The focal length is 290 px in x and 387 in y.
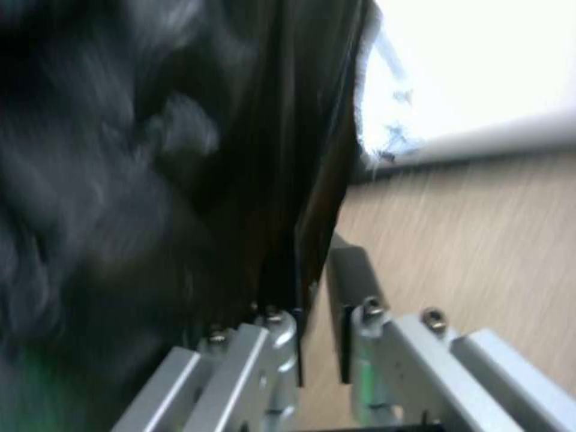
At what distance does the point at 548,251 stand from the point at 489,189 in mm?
120

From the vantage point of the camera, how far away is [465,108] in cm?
50.0

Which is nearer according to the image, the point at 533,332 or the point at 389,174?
the point at 533,332

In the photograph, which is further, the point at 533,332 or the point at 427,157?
the point at 427,157

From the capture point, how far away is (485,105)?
496mm

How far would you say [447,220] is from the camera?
1.540ft

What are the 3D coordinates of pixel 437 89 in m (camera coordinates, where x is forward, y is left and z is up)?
(0.487, -0.252, 0.163)

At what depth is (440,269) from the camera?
1.362ft

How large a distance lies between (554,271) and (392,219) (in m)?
0.215

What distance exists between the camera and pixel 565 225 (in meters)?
0.427

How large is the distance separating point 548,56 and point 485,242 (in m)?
0.249

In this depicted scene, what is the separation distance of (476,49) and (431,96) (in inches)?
3.10

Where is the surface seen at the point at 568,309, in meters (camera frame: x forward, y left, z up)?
(0.352, -0.344, -0.085)

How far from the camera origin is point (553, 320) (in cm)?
34.7

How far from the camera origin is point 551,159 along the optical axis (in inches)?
20.14

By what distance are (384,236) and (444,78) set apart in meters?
0.222

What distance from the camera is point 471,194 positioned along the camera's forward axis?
0.497 metres

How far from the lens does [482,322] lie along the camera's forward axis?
359 mm

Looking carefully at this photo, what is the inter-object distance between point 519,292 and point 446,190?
177mm

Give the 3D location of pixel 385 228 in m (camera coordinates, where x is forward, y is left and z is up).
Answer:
(0.478, -0.160, -0.014)
